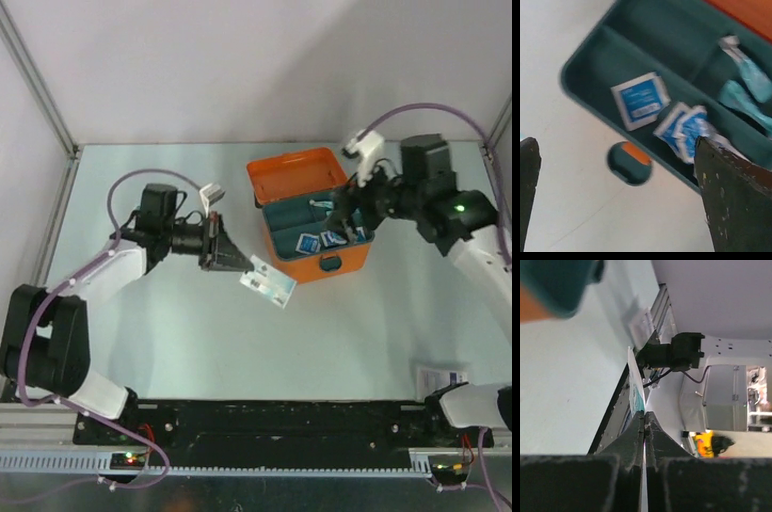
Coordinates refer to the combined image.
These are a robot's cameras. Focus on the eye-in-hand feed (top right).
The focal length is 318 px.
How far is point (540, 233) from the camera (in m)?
0.411
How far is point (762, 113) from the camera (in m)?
0.304
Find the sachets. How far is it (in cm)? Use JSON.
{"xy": [640, 99], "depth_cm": 32.5}
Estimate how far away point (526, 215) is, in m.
0.127
